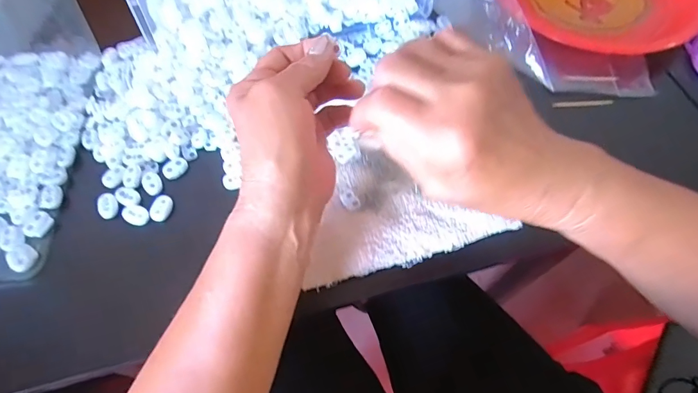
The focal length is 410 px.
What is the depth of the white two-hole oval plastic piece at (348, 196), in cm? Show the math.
Endpoints: (338, 186), (355, 210)
Actual size ≈ 2.5 cm
Size in pixels = √((355 - 338)² + (210 - 186)²) = 29 px
Distance from the camera = focal length · actual size / size in pixels = 410 · 2.5 / 29 = 35.3 cm
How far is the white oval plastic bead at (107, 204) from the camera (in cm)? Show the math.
Endpoints: (107, 192), (107, 219)
Actual size ≈ 2.3 cm
Size in pixels = 219 - 192 = 27 px
Distance from the camera = focal length · actual size / size in pixels = 410 · 2.3 / 27 = 34.9 cm
